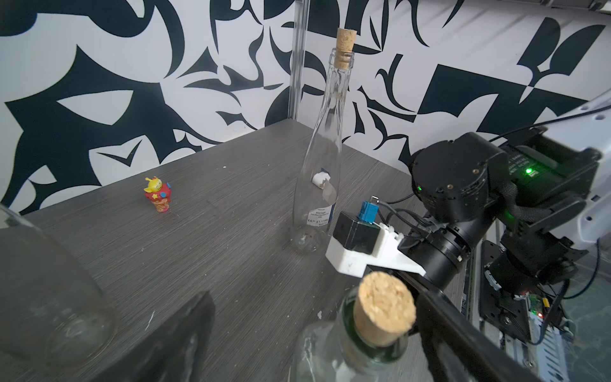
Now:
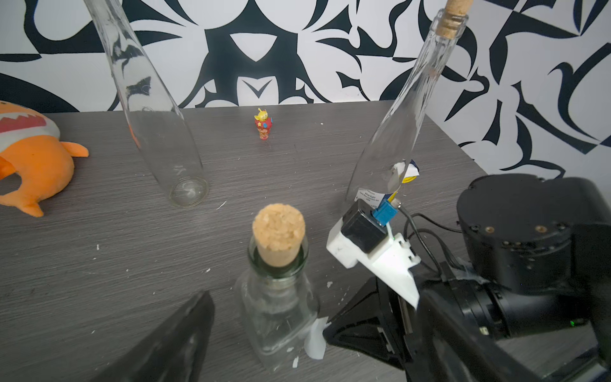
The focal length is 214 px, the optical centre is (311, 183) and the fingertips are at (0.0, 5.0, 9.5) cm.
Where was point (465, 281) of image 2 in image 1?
[436, 231]
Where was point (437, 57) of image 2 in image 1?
[339, 84]
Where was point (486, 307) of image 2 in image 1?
[454, 241]
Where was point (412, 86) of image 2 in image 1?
[329, 109]
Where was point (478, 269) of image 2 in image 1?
[440, 218]
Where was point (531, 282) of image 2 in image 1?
[477, 207]
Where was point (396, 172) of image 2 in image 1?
[325, 182]
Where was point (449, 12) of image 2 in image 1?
[341, 51]
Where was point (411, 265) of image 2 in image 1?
[398, 243]
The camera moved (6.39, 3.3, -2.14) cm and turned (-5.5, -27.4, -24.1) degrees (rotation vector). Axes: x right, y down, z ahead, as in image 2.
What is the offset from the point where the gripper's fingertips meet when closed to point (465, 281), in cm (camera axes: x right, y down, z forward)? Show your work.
Same point in image 1: (436, 231)
Lens distortion: small
Corrected for the turn = (436, 231) rotated by (5.5, 27.4, 24.1) degrees = (580, 326)
Disparity in x = 580 − 465 = 115 px
Pixels from centre = 580 − 311 = 269 px
Depth = (focal length × move right − pixels from centre × move ahead) ÷ disparity = (214 × 6.39 − 269 × (-2.14)) ÷ 115 = (1367.46 − (-575.66)) ÷ 115 = 1943.12 ÷ 115 = 16.9 cm
Right of the camera ≈ 12.2 cm
Down from the camera ≈ 7.3 cm
Offset = (right, down, depth) − fingertips = (12.2, 7.3, 16.9) − (0.0, 5.0, 9.5) = (12.2, 2.3, 7.4) cm
Between the fingers? no
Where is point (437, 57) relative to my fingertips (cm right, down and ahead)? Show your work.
Same point in image 1: (339, 84)
Lens distortion: small
Corrected for the turn = (339, 84) rotated by (5.5, 27.4, 24.1) degrees = (525, 80)
Disparity in x = 525 − 437 = 88 px
Pixels from centre = 525 − 311 = 214 px
Depth = (focal length × move right − pixels from centre × move ahead) ÷ disparity = (214 × 6.39 − 214 × (-2.14)) ÷ 88 = (1367.46 − (-457.96)) ÷ 88 = 1825.42 ÷ 88 = 20.7 cm
Right of the camera ≈ 12.2 cm
Down from the camera ≈ -11.4 cm
Offset = (right, down, depth) − fingertips = (12.2, -11.4, 20.7) − (0.0, 5.0, 9.5) = (12.2, -16.4, 11.2) cm
Between the fingers? no
